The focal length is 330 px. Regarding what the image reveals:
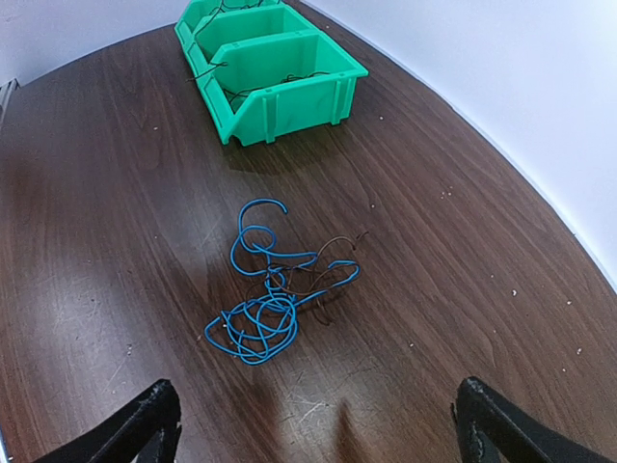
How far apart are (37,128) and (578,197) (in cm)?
83.2

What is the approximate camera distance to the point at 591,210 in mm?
341

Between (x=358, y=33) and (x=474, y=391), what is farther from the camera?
(x=358, y=33)

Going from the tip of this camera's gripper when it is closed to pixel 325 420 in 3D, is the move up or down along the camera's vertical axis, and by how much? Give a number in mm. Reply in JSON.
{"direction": "down", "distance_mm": 96}

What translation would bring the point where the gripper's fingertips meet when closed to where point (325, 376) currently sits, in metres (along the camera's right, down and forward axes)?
(0.008, 0.065, 0.156)

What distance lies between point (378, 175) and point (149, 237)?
0.257m

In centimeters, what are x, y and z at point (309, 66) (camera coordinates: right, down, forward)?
(-0.5, -23.6, 43.5)

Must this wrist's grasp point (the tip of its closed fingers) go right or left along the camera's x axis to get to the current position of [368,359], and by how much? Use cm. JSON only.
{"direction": "right", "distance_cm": 4.5}

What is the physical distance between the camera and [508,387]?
0.246m

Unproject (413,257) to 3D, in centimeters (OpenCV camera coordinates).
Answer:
(9.9, 2.7, 31.4)

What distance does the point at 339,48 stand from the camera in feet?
1.227

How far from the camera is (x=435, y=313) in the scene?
0.284 meters

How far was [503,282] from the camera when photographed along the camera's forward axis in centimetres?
30.5

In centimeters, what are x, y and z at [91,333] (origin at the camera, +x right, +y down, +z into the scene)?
(-20.5, 9.6, 24.3)

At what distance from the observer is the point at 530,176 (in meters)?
0.417

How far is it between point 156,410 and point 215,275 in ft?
0.706

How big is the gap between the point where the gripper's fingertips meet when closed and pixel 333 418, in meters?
0.168

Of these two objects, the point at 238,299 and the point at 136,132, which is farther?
the point at 136,132

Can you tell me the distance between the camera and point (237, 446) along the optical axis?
0.692 ft

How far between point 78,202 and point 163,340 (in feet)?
0.672

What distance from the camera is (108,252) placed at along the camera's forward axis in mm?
287

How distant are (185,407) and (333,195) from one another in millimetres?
250

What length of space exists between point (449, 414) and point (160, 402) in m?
0.248

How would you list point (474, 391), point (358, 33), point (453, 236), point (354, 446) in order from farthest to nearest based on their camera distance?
point (358, 33)
point (453, 236)
point (354, 446)
point (474, 391)

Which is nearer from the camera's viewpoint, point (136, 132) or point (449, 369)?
point (449, 369)

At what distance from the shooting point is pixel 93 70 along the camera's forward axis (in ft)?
1.538

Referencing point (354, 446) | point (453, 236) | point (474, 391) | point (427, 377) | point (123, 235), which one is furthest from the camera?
point (453, 236)
